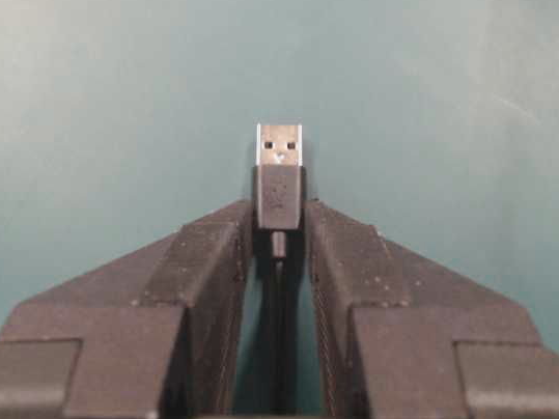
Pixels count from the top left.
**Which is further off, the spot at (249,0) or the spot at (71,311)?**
the spot at (249,0)

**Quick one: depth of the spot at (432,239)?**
5.5 inches

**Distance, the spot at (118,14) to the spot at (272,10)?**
1.3 inches

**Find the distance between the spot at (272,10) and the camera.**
5.6 inches

